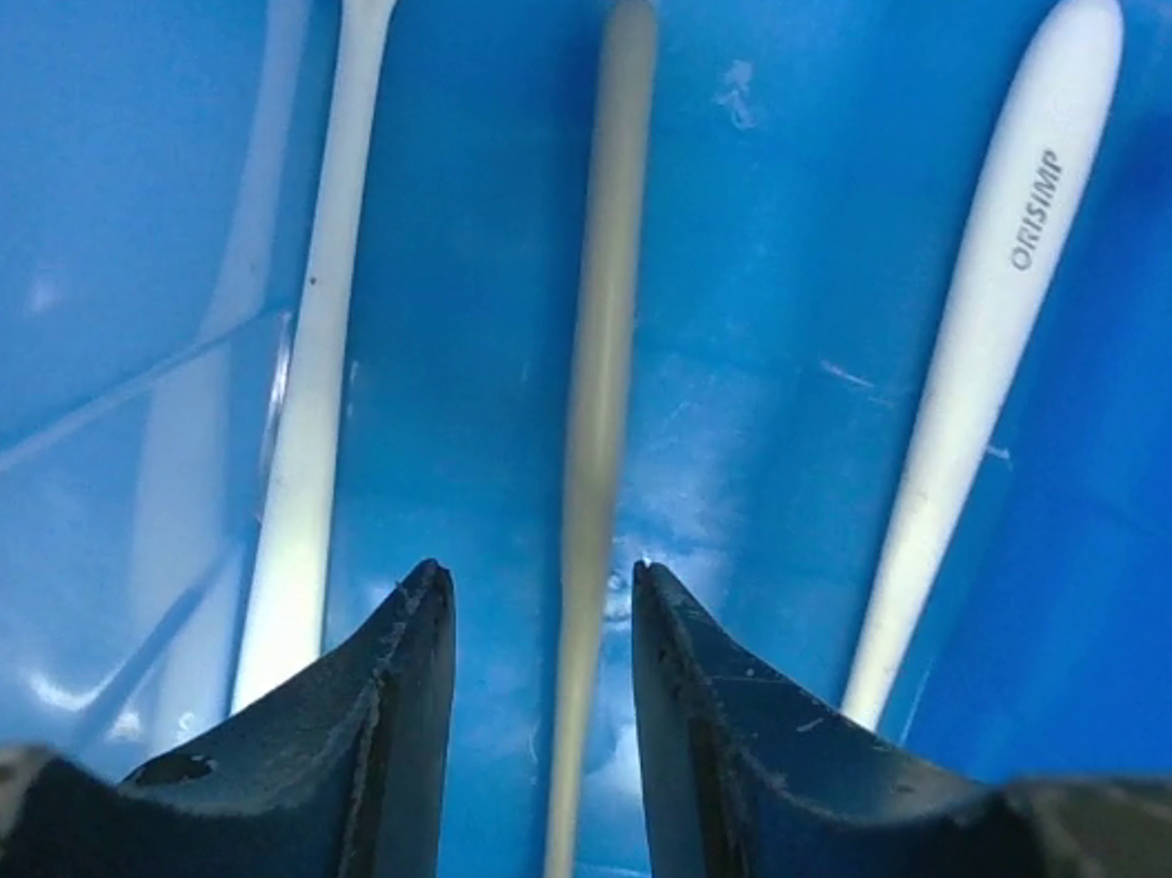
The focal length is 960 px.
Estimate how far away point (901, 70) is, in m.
0.15
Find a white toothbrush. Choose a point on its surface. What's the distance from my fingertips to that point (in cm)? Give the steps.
Where the fingertips would meet: at (542, 589), depth ≈ 14.9 cm
White toothbrush: at (1055, 114), depth ≈ 14.6 cm
Ahead = object depth - fingertip depth = 14.6 - 14.9 = -0.3 cm
Right of the fingertips ≈ 7.8 cm
Down from the fingertips ≈ -7.3 cm
Distance = sqrt(ahead^2 + right^2 + down^2) = sqrt((-0.3)^2 + 7.8^2 + (-7.3)^2) = 10.7 cm
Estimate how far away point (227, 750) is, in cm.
8.0
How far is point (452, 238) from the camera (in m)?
0.16
